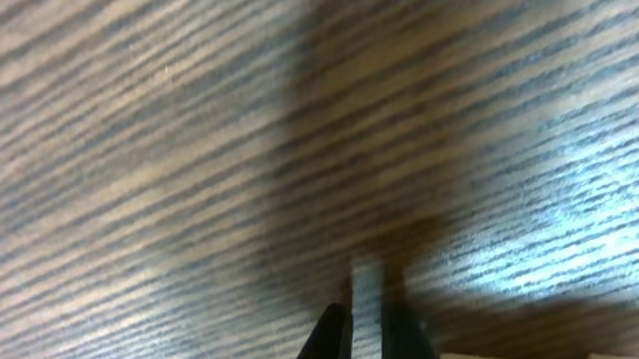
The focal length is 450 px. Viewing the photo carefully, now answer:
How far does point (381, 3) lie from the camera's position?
70 mm

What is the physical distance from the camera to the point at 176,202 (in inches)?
3.69

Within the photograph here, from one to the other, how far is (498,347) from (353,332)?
0.032 metres

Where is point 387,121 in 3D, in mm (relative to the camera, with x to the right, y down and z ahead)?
(12, -10, 78)

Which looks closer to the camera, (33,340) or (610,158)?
(610,158)

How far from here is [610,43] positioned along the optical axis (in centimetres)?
6.5

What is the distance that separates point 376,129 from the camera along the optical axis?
79mm

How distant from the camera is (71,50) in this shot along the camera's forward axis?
84 millimetres

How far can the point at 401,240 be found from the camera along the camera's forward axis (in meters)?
0.087

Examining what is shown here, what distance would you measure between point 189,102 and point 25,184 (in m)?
0.044

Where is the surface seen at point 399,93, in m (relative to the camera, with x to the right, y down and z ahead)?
(0.014, -0.015, 0.075)

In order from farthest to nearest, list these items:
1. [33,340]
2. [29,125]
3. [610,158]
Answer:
[33,340] → [29,125] → [610,158]

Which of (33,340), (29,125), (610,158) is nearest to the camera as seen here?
(610,158)

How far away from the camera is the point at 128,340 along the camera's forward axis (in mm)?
114

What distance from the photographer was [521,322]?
90 millimetres

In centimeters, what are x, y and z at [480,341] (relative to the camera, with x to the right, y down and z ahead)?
(3.5, 3.5, 9.4)

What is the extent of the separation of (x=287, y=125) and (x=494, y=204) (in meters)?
0.041

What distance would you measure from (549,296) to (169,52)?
0.282 feet

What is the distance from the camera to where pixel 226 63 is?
79 millimetres

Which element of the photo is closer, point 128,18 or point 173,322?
point 128,18

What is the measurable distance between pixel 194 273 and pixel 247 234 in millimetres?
17

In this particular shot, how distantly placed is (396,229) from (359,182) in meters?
0.012

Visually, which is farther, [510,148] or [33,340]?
[33,340]
